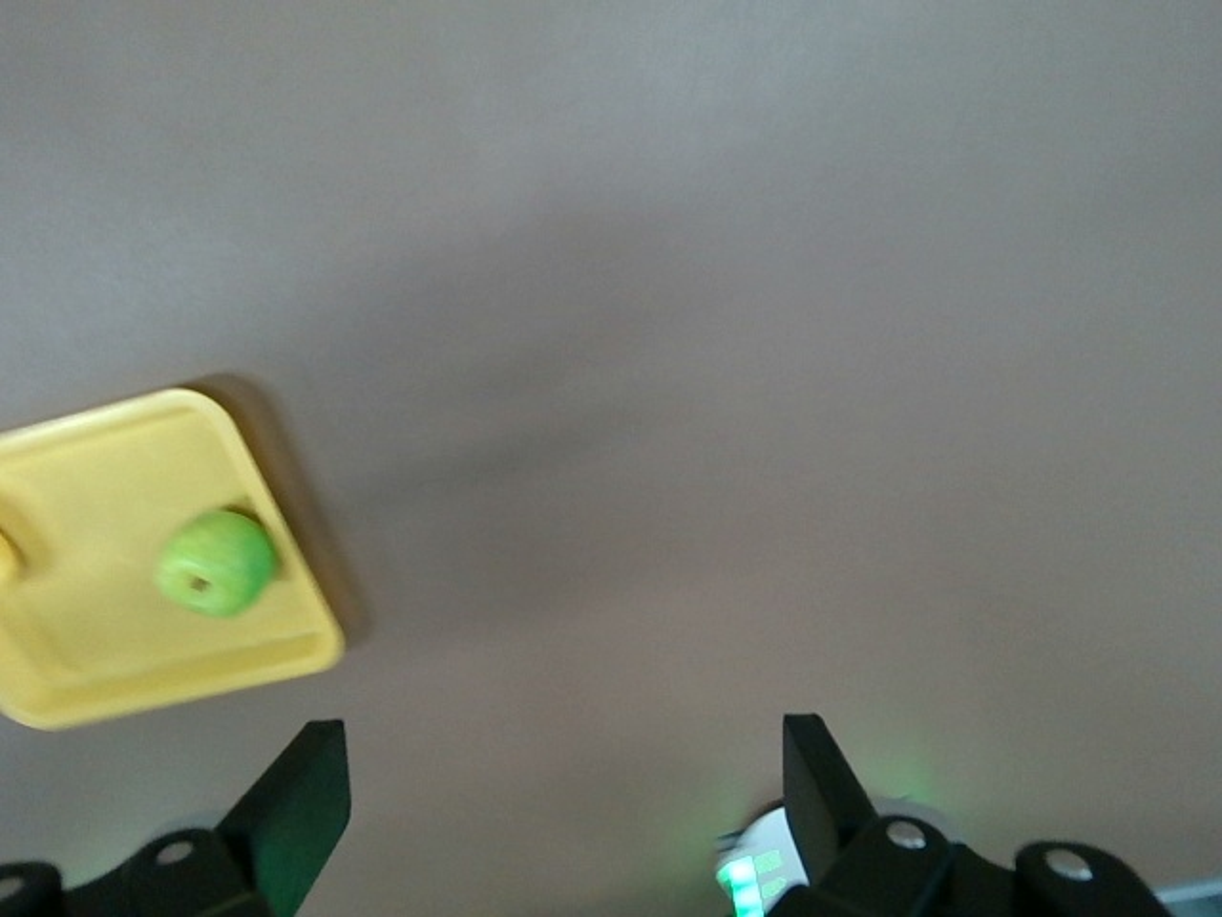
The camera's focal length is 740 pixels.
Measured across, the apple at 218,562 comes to 3.1 inches.
